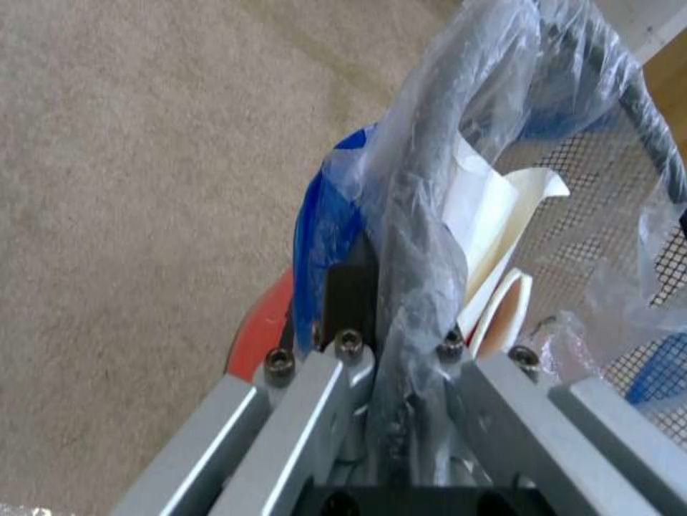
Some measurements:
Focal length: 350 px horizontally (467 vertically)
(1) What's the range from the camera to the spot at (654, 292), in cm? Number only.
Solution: 18.3
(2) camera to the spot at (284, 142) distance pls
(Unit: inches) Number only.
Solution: 22.3
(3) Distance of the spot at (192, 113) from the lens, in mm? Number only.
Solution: 508
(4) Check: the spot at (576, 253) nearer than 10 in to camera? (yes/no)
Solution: yes
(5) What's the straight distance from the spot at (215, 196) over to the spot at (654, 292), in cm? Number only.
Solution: 45.8
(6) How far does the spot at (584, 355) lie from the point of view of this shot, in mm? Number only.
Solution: 213
